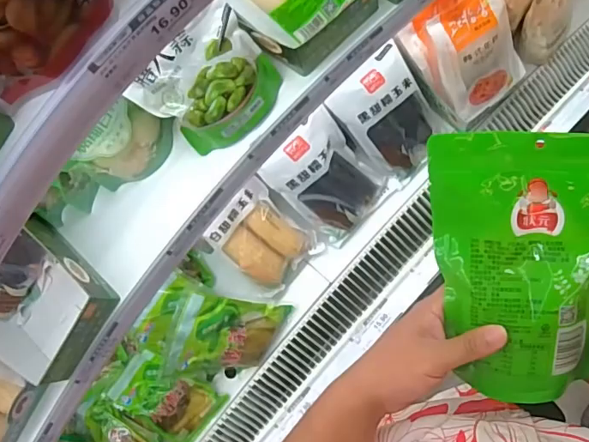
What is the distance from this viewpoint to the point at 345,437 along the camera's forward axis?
1.225ft

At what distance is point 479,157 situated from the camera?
0.334 metres

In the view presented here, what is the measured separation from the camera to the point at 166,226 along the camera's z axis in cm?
63.0

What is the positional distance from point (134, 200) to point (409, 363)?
43.2 cm

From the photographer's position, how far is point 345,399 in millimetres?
375

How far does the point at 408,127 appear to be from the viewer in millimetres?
913

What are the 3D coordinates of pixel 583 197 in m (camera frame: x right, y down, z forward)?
(0.192, -0.024, 0.321)

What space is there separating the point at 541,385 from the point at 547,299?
75 mm

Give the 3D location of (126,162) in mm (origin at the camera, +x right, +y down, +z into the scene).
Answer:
(-198, -75, 602)

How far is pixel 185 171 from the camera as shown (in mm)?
644

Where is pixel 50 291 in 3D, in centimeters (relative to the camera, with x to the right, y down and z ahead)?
(-32.9, 7.4, 65.0)

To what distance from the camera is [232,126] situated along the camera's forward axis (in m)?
0.610

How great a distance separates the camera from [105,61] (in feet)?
1.104

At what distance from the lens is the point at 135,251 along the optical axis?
0.636 meters
